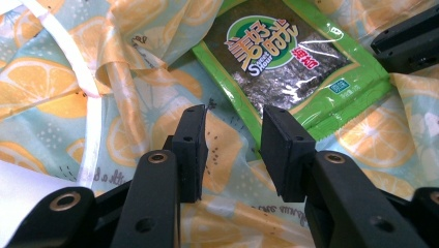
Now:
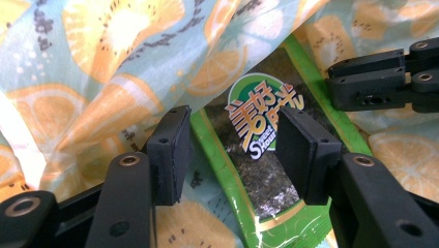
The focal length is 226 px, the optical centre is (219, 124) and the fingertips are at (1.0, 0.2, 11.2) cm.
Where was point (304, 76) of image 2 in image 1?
[297, 10]
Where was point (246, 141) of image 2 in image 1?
[245, 64]
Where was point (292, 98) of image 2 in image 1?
[286, 29]
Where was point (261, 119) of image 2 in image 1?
[257, 48]
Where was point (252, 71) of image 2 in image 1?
[246, 15]
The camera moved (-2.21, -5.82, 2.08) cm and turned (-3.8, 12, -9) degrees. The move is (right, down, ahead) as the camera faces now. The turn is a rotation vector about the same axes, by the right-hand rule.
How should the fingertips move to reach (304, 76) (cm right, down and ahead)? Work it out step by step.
Match in image 1: (297, 10)
Lens distortion: small
With the camera's turn undone = (297, 10) rotated by (3.8, -12, 9) degrees = (266, 8)
Disparity in y = 8 − 76 = -68 px
Pixels from centre = 8 − 124 = -116 px
Depth = (focal length × move down − pixels from centre × move ahead) / disparity = (226 × (-5.82) − (-116) × 2.08) / (-68) = (-1315.32 − (-241.28)) / (-68) = -1074.04 / (-68) = 15.8 cm
Right of the camera = (x − centre x) × depth / focal length = (304 − 219) × 15.8 / 226 = 5.9 cm
Down from the camera = (y − centre y) × depth / focal length = (76 − 124) × 15.8 / 226 = -3.4 cm
Offset = (right, down, depth) − fingertips = (5.9, -3.4, 15.8) − (1.0, 0.2, 11.2) = (4.9, -3.6, 4.6) cm
Is that point where the fingertips would close? no
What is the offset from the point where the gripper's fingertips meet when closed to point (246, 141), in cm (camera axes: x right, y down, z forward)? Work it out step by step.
Match in image 1: (245, 64)
Lens distortion: small
With the camera's turn undone = (245, 64) rotated by (3.8, -12, 9) degrees = (208, 49)
Disparity in y = 49 − 141 = -92 px
Pixels from centre = 49 − 124 = -75 px
Depth = (focal length × move down − pixels from centre × move ahead) / disparity = (226 × (-5.82) − (-75) × 2.08) / (-92) = (-1315.32 − (-156)) / (-92) = -1159.32 / (-92) = 12.6 cm
Right of the camera = (x − centre x) × depth / focal length = (246 − 219) × 12.6 / 226 = 1.5 cm
Down from the camera = (y − centre y) × depth / focal length = (141 − 124) × 12.6 / 226 = 0.9 cm
Offset = (right, down, depth) − fingertips = (1.5, 0.9, 12.6) − (1.0, 0.2, 11.2) = (0.5, 0.7, 1.4) cm
Is that point where the fingertips would close? maybe
